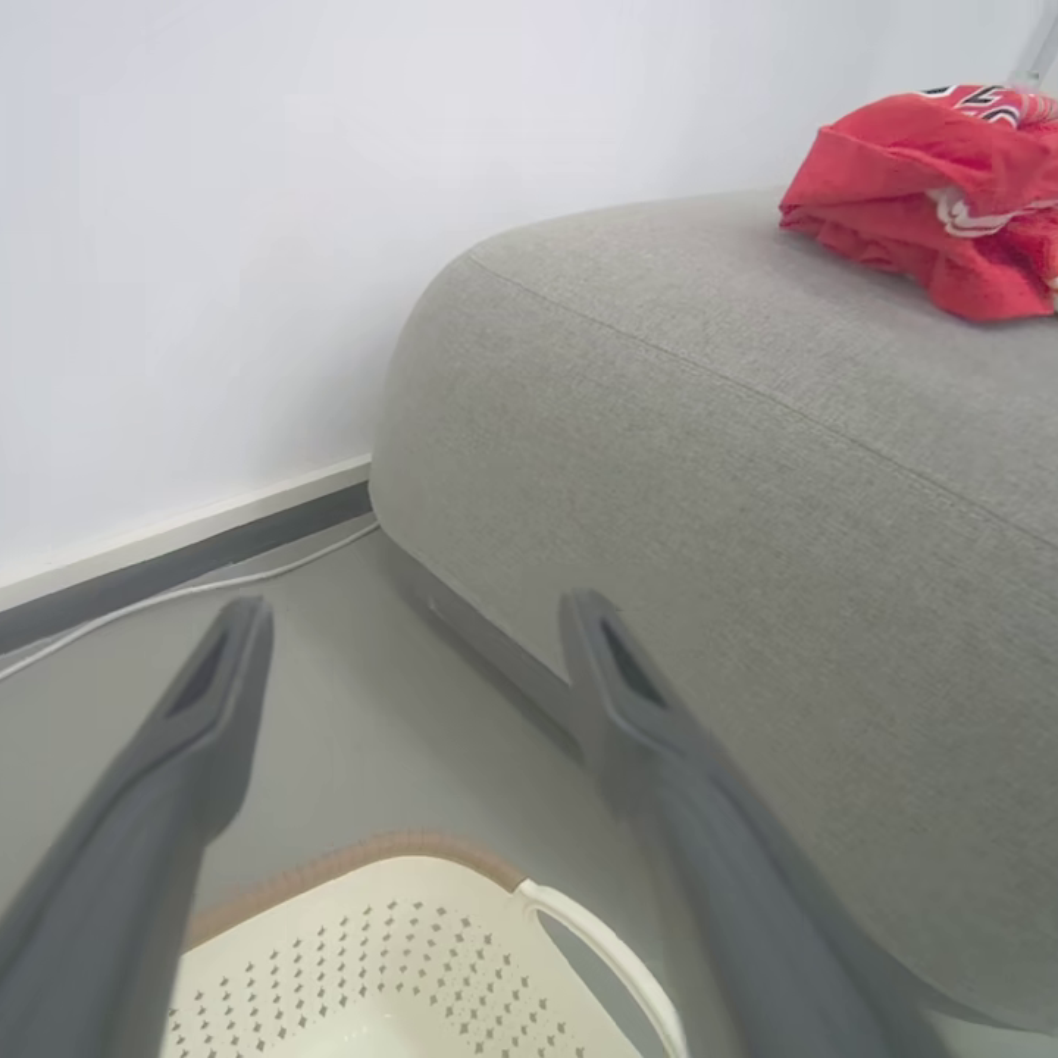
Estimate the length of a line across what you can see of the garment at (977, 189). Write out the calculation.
Actual size: about 12.7 cm
Opposite edges: (952, 312), (999, 86)
Size in pixels = sqrt((999 - 952)^2 + (312 - 86)^2) = 231 px
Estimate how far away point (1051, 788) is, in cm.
28.3
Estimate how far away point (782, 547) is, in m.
0.34
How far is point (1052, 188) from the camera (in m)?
0.36
